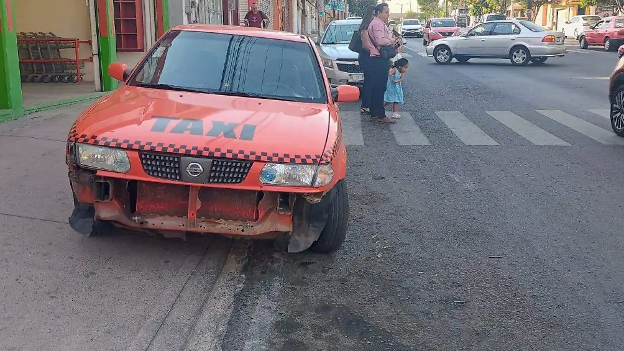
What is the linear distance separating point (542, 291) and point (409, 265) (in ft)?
2.95

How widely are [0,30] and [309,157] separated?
651 centimetres

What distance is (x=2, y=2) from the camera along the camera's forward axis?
884 centimetres

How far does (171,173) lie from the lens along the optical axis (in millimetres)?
4073

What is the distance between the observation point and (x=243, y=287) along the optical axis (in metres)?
4.30

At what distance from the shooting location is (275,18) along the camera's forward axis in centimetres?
3738

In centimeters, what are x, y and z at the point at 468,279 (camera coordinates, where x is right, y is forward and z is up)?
(104, 449, -70)

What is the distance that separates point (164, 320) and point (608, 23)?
1275 inches

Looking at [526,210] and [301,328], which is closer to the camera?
[301,328]

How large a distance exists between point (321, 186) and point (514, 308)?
1.38 metres

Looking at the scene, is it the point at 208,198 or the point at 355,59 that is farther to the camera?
the point at 355,59

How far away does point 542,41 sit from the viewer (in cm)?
2146

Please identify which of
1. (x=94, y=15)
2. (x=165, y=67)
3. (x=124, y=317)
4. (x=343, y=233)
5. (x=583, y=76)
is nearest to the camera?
(x=124, y=317)

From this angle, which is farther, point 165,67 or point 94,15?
point 94,15

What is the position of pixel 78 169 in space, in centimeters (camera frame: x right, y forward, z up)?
(-150, 425, 4)

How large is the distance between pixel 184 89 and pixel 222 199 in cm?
138

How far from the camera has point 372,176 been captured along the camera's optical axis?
7336mm

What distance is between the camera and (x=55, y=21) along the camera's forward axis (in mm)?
15893

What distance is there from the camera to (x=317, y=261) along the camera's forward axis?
4768 millimetres

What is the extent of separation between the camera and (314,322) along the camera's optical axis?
382 cm

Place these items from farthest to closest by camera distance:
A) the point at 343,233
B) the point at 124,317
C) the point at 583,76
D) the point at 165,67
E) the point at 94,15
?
the point at 583,76 > the point at 94,15 > the point at 165,67 > the point at 343,233 > the point at 124,317

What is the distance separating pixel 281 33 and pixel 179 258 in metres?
2.55

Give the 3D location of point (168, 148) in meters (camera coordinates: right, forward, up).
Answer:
(-0.87, 4.05, 0.17)
